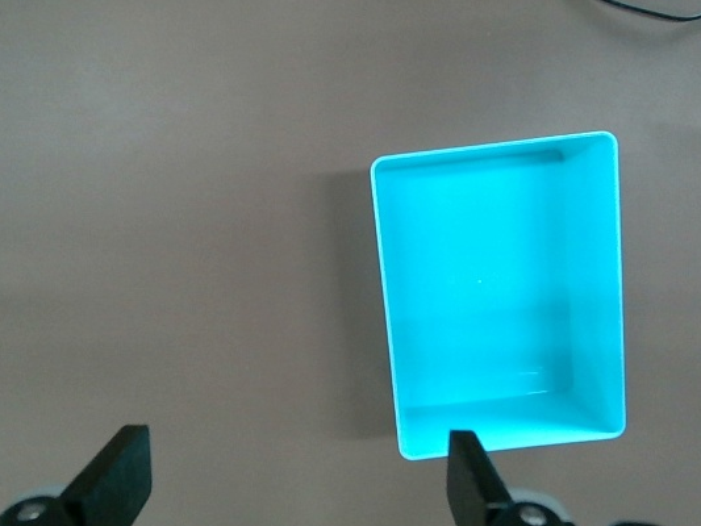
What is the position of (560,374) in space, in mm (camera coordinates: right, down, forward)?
(262, 138, 640)

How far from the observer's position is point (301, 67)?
22.53 inches

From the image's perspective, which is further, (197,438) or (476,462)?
(197,438)

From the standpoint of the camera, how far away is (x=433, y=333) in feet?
2.059

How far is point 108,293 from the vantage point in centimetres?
61.1

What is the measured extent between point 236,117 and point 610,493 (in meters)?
0.669

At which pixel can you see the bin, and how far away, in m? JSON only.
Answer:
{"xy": [499, 291], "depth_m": 0.620}

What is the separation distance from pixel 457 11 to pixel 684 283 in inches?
16.69

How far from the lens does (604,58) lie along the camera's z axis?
578mm

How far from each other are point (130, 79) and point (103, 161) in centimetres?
10.0

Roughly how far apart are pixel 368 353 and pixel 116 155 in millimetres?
382

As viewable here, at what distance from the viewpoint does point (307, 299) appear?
2.026 feet

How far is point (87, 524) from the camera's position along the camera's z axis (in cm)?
11.4

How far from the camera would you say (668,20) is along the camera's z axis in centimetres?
57.2

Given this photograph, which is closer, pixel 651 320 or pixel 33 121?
pixel 33 121

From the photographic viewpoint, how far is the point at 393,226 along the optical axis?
60.4cm

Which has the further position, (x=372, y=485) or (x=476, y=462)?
(x=372, y=485)

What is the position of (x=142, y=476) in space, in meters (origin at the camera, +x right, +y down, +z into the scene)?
(-0.060, 0.062, 0.146)
